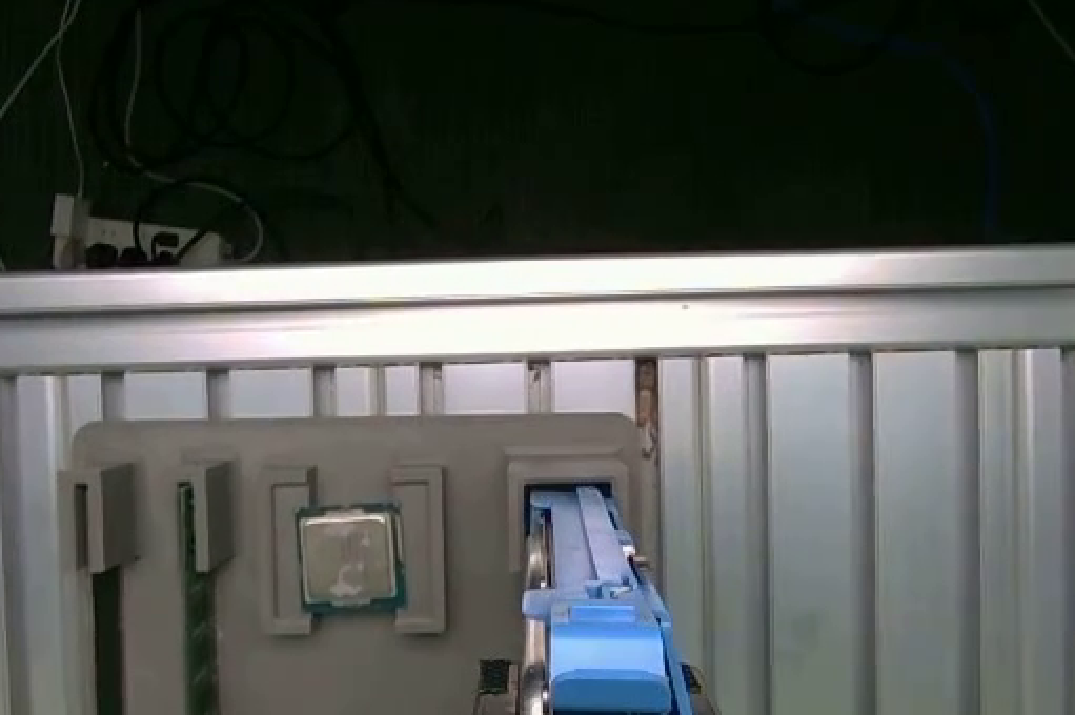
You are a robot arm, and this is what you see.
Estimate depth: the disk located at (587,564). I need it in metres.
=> 0.181 m from the camera.
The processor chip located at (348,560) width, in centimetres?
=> Just about 3.5 cm.
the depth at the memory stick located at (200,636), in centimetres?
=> I'd say 28.7 cm.
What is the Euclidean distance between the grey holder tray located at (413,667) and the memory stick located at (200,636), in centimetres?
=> 7.5 cm
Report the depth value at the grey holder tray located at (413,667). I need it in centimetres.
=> Estimated at 30.3 cm.
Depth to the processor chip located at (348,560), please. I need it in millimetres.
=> Looks like 290 mm.
